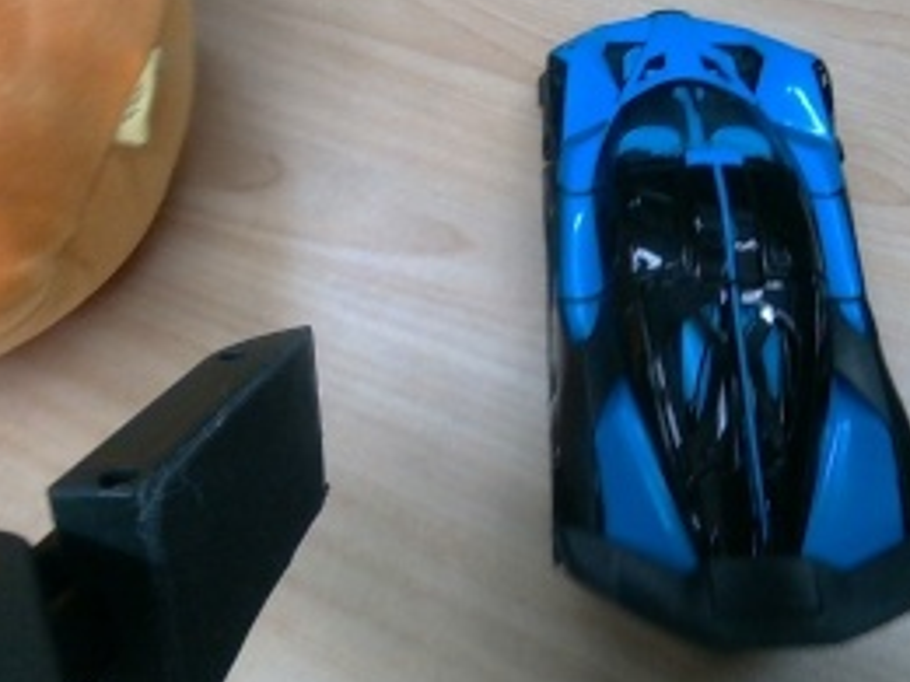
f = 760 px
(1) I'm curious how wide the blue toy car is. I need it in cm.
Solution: ~6 centimeters
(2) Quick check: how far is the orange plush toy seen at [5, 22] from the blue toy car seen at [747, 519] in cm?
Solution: ~15 centimeters
